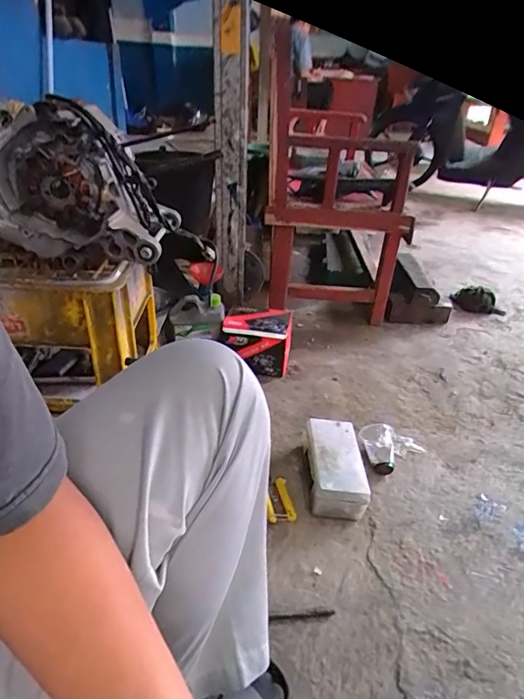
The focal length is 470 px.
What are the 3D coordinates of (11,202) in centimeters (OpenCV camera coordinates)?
(-38.5, -22.6, 71.9)

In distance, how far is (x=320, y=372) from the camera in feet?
4.20

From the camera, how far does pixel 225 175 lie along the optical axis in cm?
119.3

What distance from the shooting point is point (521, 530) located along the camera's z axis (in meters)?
0.90

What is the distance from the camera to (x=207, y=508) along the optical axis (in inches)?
15.71

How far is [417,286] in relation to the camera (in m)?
1.62

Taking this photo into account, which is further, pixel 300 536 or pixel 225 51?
pixel 225 51

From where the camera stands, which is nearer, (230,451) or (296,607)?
(230,451)

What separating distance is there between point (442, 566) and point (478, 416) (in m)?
0.50

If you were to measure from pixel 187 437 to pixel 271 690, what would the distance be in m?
0.41

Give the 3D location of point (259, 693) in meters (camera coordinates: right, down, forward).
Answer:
(-0.003, 0.424, 0.575)

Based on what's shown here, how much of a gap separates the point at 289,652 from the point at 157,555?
0.40 metres

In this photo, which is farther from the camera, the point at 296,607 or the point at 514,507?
the point at 514,507

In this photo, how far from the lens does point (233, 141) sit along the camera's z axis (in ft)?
3.82

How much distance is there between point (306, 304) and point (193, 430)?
1.24 meters

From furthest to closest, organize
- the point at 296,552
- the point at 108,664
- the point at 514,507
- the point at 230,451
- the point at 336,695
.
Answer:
the point at 514,507 → the point at 296,552 → the point at 336,695 → the point at 230,451 → the point at 108,664

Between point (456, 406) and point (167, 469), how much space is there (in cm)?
103.0

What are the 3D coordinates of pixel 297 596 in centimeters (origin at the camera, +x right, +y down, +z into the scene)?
(5.5, 38.6, 73.1)

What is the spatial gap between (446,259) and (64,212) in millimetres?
2132

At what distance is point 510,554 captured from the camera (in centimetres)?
84.8

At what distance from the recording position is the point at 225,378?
1.352ft

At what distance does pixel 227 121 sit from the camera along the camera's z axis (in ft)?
3.75

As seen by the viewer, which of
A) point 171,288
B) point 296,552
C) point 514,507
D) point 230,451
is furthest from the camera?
point 171,288
